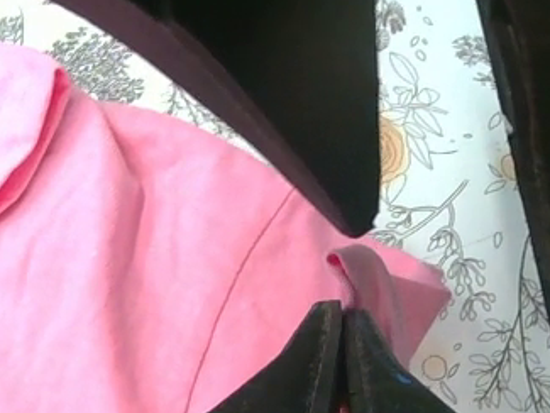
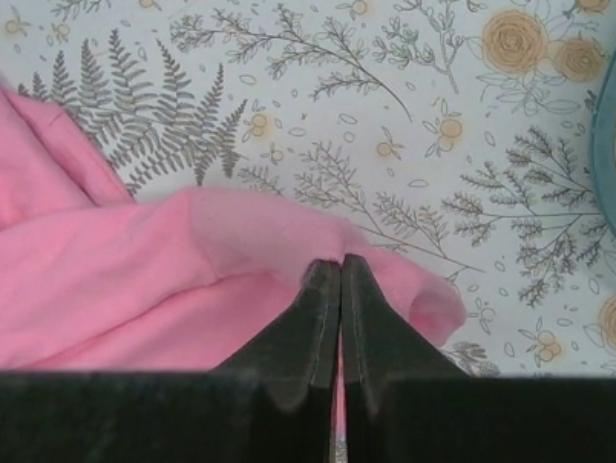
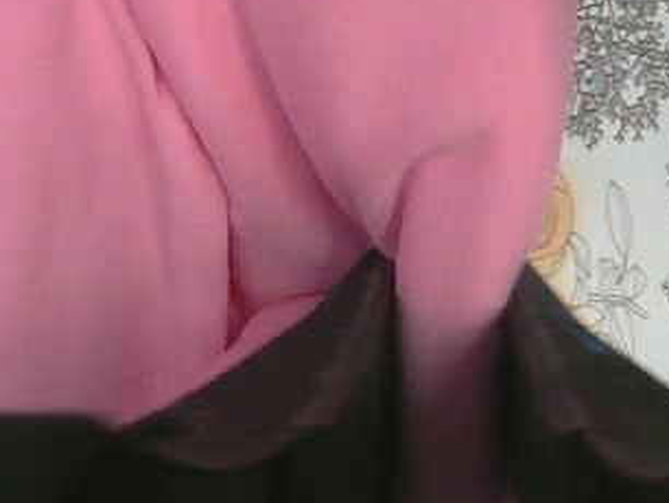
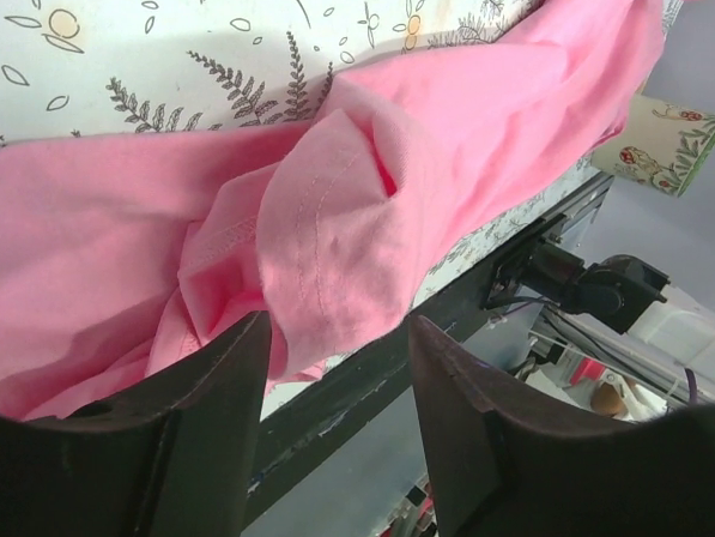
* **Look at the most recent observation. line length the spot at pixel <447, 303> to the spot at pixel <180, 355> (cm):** 33.0
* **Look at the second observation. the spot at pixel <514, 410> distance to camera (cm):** 3.3
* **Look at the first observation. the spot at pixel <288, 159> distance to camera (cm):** 11.8
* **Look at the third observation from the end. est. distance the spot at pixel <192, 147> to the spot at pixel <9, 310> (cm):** 13.5
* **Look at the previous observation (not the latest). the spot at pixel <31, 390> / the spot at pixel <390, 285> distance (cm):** 5.9
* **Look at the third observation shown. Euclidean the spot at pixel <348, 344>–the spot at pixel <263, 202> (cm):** 4.9
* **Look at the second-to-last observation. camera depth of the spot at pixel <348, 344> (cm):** 10.2
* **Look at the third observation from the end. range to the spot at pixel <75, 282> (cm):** 34.0
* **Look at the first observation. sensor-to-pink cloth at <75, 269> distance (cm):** 25.5
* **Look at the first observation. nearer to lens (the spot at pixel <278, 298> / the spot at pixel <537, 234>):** spot at pixel <537, 234>
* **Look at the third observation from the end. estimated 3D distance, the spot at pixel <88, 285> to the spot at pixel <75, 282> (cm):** 0.7
